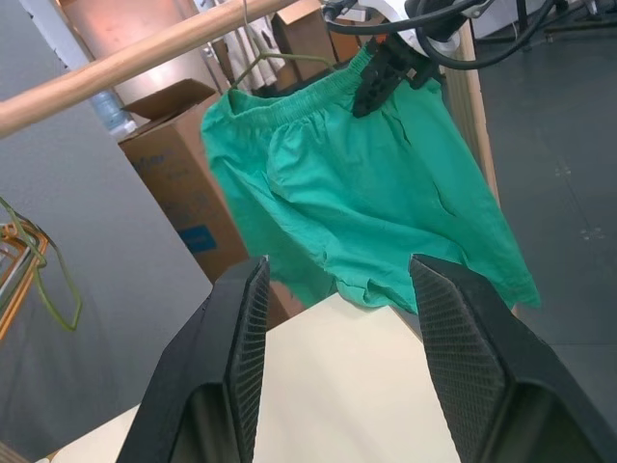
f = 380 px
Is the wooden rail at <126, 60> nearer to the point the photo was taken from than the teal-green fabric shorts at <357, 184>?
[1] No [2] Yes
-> [2]
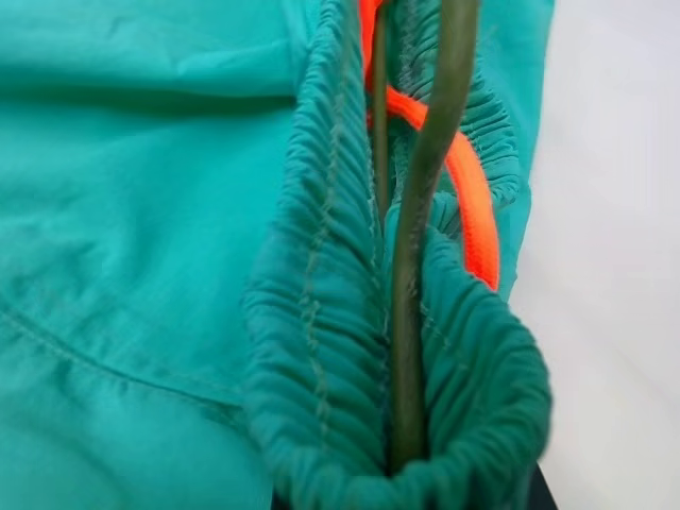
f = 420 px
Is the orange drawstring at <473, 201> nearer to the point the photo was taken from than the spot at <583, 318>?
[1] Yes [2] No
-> [1]
